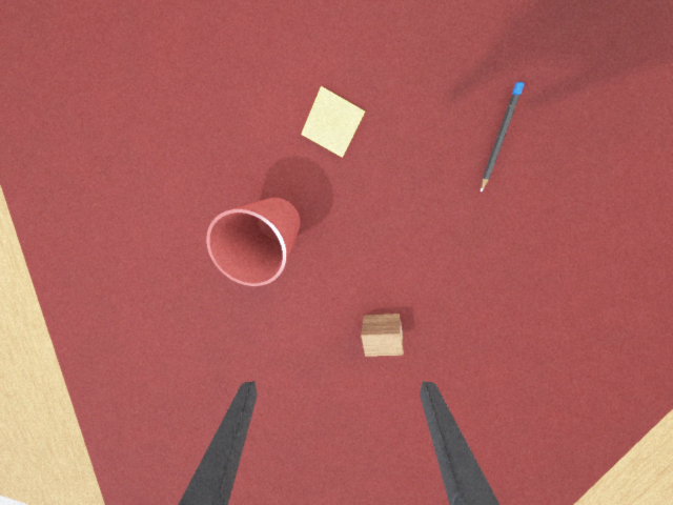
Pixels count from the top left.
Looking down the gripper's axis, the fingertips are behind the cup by 24 centimeters.
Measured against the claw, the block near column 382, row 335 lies right.
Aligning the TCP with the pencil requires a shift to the right.
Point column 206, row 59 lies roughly 34 centimeters from the fingertips.
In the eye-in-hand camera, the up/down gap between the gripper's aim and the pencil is 7 centimeters up.
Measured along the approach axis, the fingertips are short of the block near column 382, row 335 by 19 centimeters.
